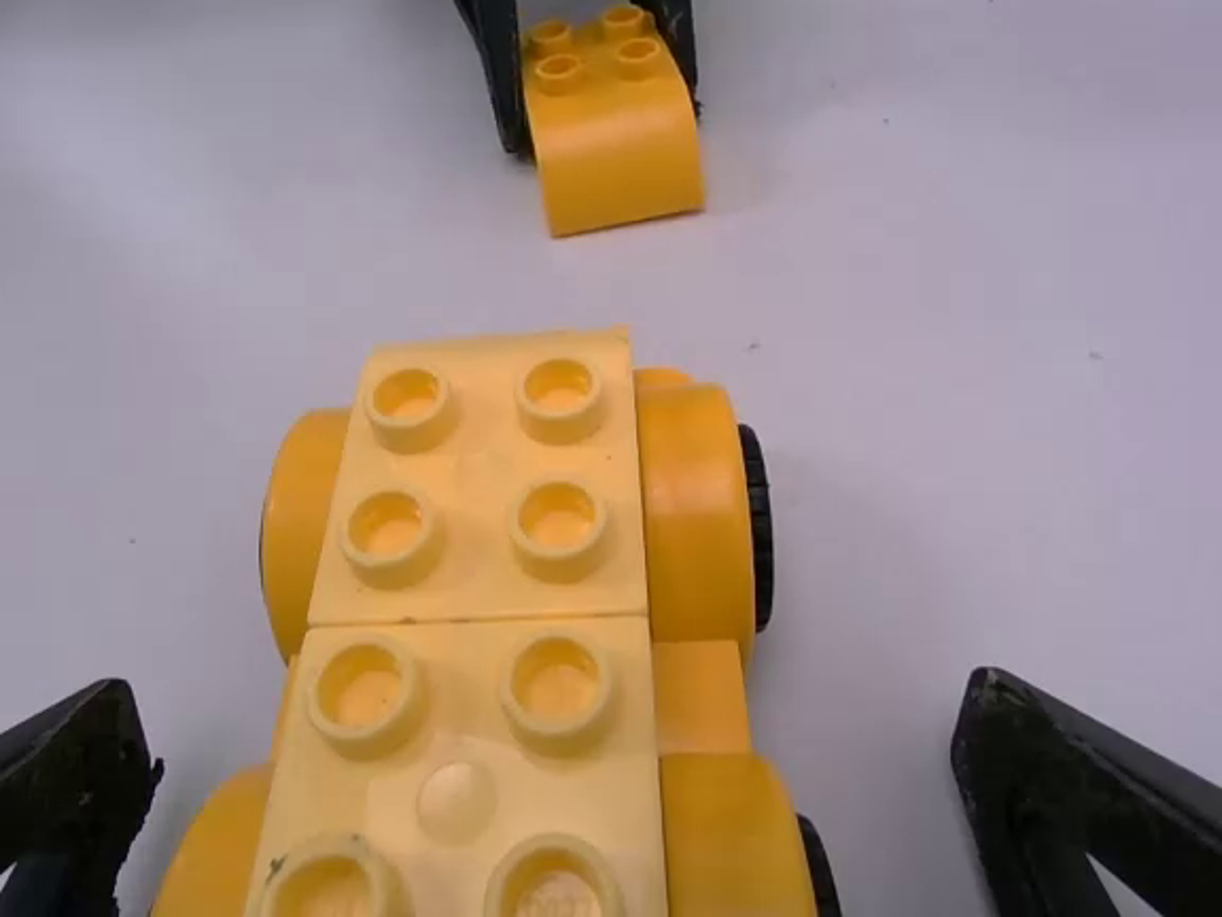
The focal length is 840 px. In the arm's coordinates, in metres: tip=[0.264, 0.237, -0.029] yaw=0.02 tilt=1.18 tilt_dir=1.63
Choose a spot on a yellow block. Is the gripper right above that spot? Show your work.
Yellow block: pixel (607, 94)
Where the gripper would land: (551, 722)
Error right in the image ≈ 0.013 m
Error up in the image ≈ 0.120 m
Image right, in the arm's axes = (cos(yaw), sin(yaw)) = (cos(0.02), sin(0.02)) = (1.000, 0.020)
Image up, in the arm's axes = (-sin(yaw), cos(yaw)) = (-0.020, 1.000)
Move = error right * image right + error up * image up = 0.013 * (1.000, 0.020) + 0.120 * (-0.020, 1.000) = (0.011, 0.120) m
Target = tip + move = (0.264, 0.237) + (0.011, 0.120) = (0.275, 0.357) m
Length of the move = sqrt(0.011^2 + 0.120^2) = 0.121 m
Lined up (within 0.02 m)? 0.121 >= 0.02, so no
